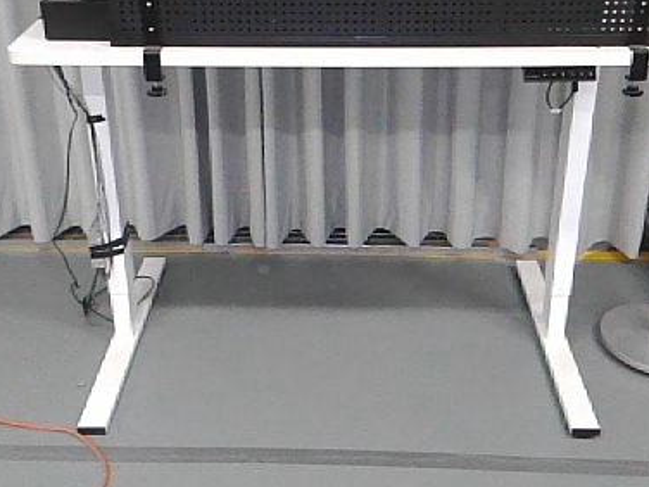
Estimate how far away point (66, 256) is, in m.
2.50
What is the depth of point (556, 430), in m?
1.85
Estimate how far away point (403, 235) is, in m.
2.44
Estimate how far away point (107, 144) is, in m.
1.87
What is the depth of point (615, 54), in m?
1.51
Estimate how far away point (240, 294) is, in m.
2.33
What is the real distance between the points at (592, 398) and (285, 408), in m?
0.70
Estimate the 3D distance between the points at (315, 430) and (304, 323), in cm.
36.4
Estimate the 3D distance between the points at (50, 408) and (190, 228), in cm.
69.0
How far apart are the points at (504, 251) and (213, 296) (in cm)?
83.3
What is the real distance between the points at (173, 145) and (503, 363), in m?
1.09
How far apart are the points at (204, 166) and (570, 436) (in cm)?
119.9
